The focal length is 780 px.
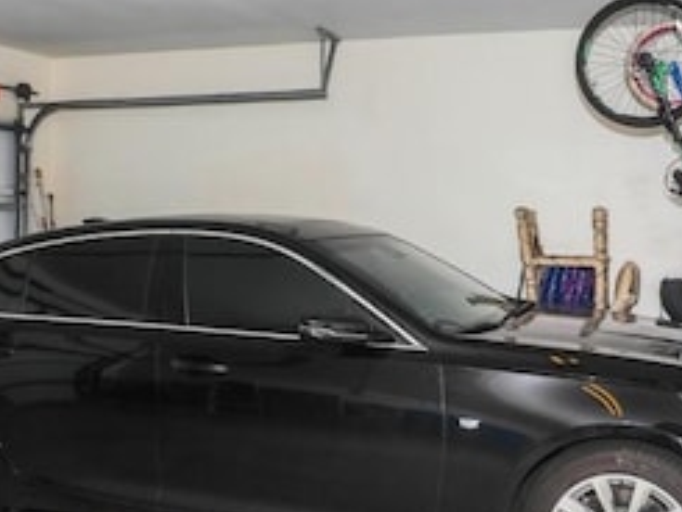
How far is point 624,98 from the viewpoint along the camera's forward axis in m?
4.54

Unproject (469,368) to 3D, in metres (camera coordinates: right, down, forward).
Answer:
(0.46, 0.39, 2.74)

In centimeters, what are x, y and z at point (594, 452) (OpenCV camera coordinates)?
(84, 64, 257)

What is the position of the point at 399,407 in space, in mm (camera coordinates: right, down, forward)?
(215, 526, 2785)

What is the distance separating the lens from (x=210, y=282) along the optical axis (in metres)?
3.18

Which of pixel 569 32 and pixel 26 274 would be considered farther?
pixel 569 32

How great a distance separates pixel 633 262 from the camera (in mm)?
4978

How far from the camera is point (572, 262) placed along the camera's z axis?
16.2ft

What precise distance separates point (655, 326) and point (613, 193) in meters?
2.06

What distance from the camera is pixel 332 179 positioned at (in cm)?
581

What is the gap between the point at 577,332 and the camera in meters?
3.02

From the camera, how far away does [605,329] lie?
3.08 meters

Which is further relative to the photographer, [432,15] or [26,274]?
[432,15]

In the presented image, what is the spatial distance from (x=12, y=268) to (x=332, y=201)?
2724mm

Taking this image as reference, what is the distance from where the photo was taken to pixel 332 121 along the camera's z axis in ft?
19.0

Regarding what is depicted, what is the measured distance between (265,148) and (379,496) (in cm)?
365

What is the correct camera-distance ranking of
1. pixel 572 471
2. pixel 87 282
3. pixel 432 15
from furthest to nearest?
pixel 432 15, pixel 87 282, pixel 572 471

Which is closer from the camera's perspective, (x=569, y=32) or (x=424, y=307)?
(x=424, y=307)

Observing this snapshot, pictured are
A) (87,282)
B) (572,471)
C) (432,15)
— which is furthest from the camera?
(432,15)

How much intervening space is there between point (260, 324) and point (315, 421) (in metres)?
0.44

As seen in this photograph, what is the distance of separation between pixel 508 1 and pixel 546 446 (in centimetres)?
291

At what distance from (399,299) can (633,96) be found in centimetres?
233

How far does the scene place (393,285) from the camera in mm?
3094
